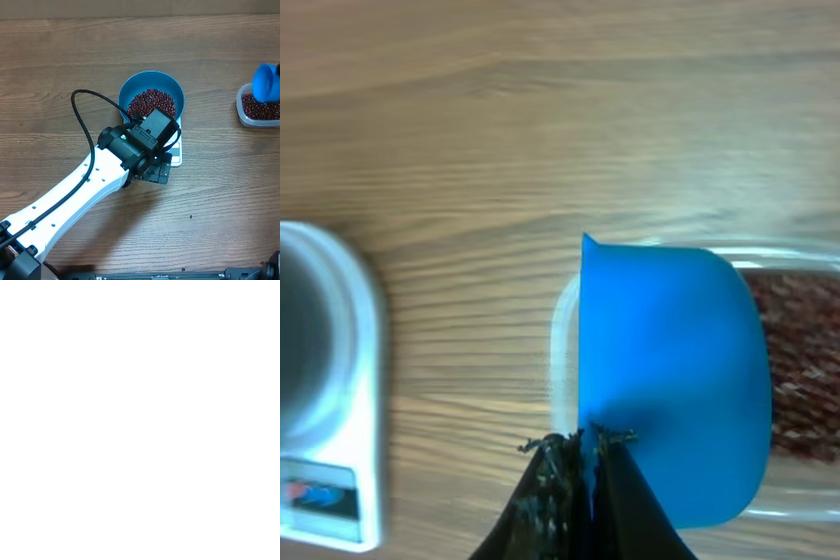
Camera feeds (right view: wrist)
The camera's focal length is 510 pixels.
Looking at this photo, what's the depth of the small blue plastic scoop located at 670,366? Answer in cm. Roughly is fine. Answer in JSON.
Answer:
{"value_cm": 10}
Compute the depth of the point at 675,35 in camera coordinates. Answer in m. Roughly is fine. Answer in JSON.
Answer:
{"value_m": 0.29}
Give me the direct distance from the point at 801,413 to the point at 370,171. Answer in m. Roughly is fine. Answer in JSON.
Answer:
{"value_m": 0.31}
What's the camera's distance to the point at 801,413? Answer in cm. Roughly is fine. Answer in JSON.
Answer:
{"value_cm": 23}
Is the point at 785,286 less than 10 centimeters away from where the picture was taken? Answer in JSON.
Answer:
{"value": false}
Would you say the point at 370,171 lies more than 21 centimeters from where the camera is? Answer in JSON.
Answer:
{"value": true}
